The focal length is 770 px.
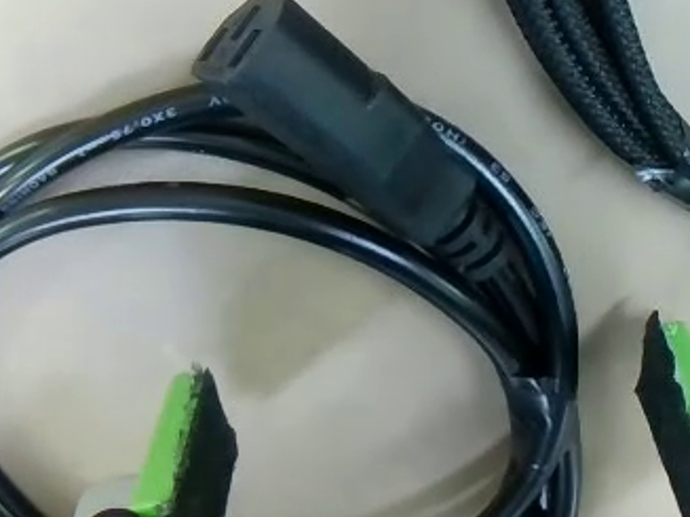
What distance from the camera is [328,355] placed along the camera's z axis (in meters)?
0.159

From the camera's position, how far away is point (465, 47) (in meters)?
0.127

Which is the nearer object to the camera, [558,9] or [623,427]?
[558,9]

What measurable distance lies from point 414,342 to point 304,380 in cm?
2.5

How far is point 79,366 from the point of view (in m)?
0.169

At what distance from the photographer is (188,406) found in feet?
0.424

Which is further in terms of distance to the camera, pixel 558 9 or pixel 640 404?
pixel 640 404

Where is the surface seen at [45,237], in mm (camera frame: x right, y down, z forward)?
(-59, -3, 143)

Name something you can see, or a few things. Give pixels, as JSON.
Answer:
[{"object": "smooth cord", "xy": [475, 220]}]

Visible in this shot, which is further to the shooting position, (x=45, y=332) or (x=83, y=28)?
(x=45, y=332)

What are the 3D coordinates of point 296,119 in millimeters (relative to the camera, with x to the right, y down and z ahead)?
(-7, -19, 103)

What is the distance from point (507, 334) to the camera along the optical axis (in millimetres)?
139

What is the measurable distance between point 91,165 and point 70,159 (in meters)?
0.011

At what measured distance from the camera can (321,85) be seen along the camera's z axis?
101mm

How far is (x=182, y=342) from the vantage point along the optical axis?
162 millimetres

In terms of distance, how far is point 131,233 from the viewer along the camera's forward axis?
0.497 feet

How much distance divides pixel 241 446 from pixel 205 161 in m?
0.069

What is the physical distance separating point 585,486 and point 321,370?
68 millimetres
